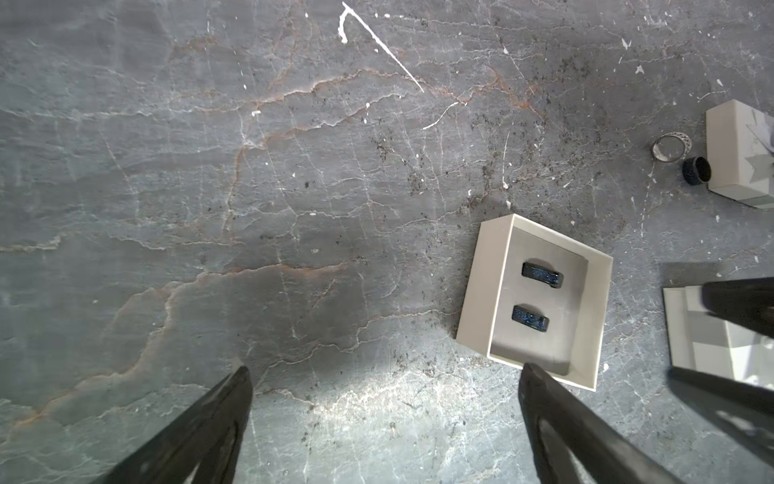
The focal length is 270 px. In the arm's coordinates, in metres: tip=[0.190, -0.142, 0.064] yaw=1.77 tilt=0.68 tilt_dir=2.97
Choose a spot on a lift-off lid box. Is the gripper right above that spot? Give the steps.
Lift-off lid box: at (481, 293)
Spot straight below the gripper: (358, 346)
Gap right in the picture: about 0.068 m
Gap up in the picture: about 0.026 m
Picture right, in the arm's axes = (cos(yaw), sin(yaw)) = (cos(1.77), sin(1.77)) = (-0.198, 0.980)
Picture up, in the arm's axes = (-sin(yaw), cos(yaw)) = (-0.980, -0.198)
Move = gap right * picture right + gap up * picture up = 0.068 * (-0.198, 0.980) + 0.026 * (-0.980, -0.198) = (-0.039, 0.061) m
New position = tip + move = (0.190, -0.142) + (-0.039, 0.061) = (0.151, -0.081) m
Distance to move = sqrt((-0.039)^2 + 0.061^2) = 0.072 m
Lined up (within 0.02 m)? 0.072 >= 0.02, so no
